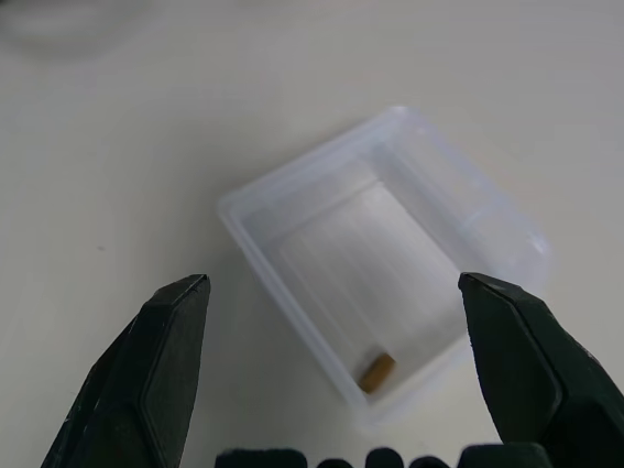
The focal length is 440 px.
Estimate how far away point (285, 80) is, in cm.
27.5
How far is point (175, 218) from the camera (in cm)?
22.4
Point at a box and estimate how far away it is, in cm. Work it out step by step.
Location: (396, 237)
Edge pixels: (321, 146), (460, 339)
Span in pixels = sqrt((460 - 321)**2 + (339 - 146)**2) = 238 px
True span ~ 12.7 cm
Depth = focal length * true span / span in pixels = 440 * 12.7 / 238 = 23.5 cm
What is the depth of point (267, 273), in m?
0.211
